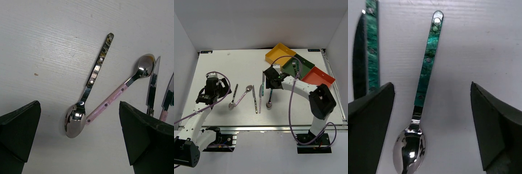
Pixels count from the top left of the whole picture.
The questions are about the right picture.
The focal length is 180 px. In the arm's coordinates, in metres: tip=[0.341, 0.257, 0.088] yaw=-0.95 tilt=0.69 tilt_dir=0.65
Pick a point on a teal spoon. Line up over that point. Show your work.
Teal spoon: at (426, 72)
Going straight down, the gripper lands at: (435, 70)
Error right in the picture ≈ -0.011 m
Error up in the picture ≈ -0.001 m
Picture right, in the arm's axes = (cos(yaw), sin(yaw)) = (cos(-0.95), sin(-0.95)) = (0.582, -0.813)
Picture up, in the arm's axes = (-sin(yaw), cos(yaw)) = (0.813, 0.582)
Move = error right × picture right + error up × picture up = -0.011 × (0.582, -0.813) + (-0.001) × (0.813, 0.582) = (-0.007, 0.008) m
Target = tip + move = (0.341, 0.257) + (-0.007, 0.008) = (0.334, 0.265) m
Length of the move = √((-0.007)² + 0.008²) = 0.011 m
Lined up before moving (within 0.02 m)? 0.011 < 0.02, so yes
